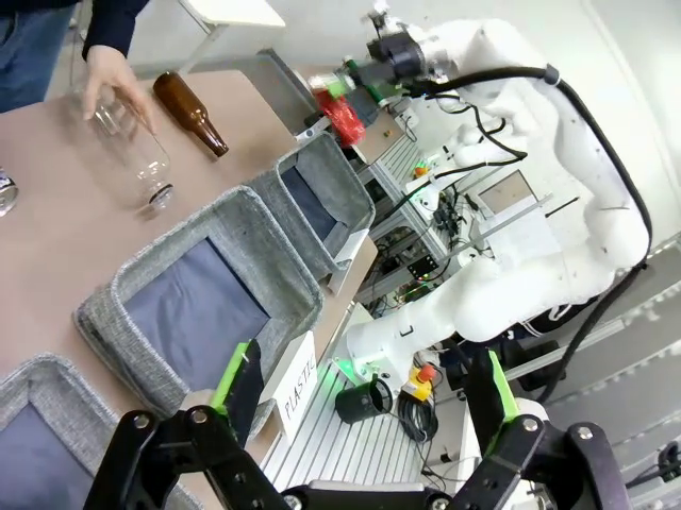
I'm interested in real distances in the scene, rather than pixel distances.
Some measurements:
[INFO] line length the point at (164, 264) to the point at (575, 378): 9 ft
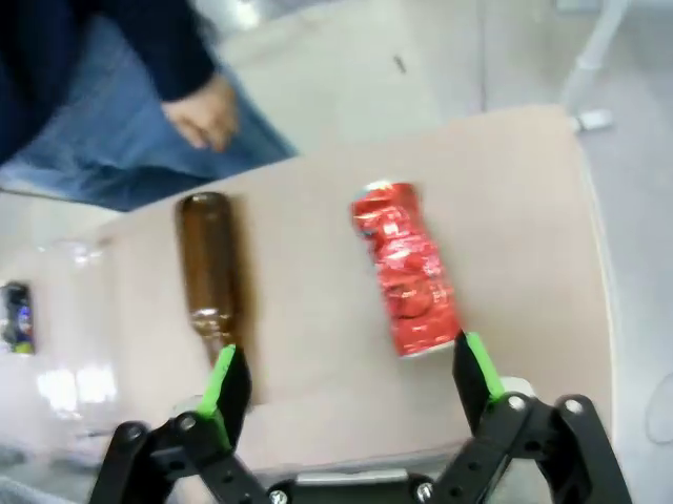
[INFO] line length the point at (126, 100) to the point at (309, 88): 3 ft
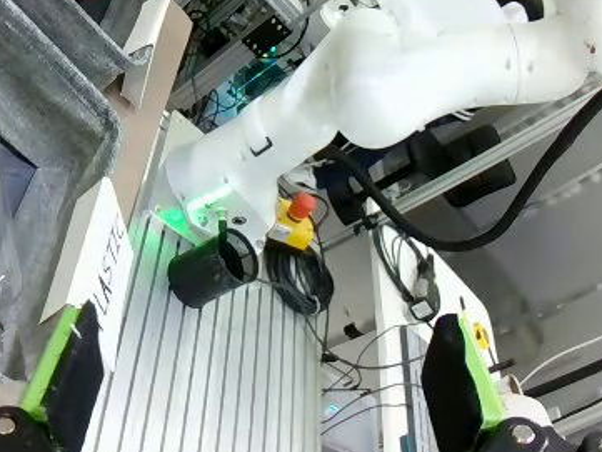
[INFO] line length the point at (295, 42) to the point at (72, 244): 5 ft
